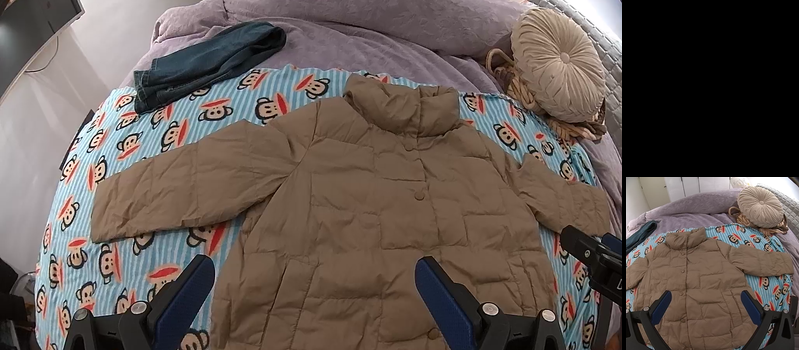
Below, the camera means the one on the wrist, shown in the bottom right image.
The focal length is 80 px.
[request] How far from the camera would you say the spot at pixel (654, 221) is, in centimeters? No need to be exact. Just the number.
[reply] 53
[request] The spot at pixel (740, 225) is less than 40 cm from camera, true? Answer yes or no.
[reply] No
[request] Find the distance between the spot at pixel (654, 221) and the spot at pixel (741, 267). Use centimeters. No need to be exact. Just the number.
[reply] 78
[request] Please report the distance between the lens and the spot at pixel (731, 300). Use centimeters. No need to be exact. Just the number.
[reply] 27
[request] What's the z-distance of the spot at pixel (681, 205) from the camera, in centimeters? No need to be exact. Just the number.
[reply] 56
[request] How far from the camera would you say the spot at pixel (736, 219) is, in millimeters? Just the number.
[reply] 518
